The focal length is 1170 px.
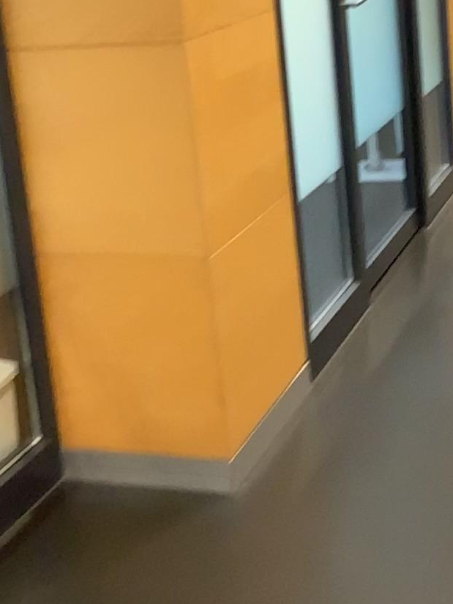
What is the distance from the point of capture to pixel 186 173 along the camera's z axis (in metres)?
2.60

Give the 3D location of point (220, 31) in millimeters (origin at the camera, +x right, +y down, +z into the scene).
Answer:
(-16, -635, 2705)

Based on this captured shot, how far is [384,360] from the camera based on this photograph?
354 cm

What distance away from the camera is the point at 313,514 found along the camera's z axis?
8.94 feet

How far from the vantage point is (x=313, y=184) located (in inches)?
136

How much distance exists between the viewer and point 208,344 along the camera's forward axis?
276cm

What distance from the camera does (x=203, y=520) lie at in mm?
2770

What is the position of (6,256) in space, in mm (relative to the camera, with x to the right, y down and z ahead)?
(-525, -111, 2829)

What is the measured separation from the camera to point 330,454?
9.85 ft

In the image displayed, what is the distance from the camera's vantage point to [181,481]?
2885 mm

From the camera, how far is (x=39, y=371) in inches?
116
